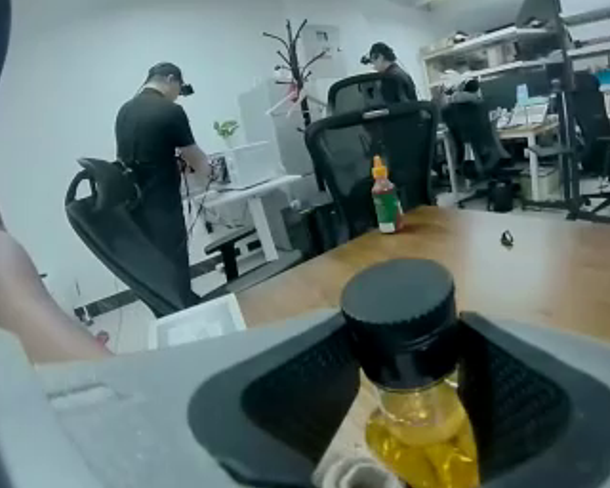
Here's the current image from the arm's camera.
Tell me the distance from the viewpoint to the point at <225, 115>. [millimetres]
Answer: 2617 mm
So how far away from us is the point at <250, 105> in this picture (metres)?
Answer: 2.404 m
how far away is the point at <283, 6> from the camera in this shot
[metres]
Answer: 2.517 m
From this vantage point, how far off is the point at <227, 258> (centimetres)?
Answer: 138.5 cm
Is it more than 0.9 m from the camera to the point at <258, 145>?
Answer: yes
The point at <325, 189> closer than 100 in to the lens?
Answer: yes
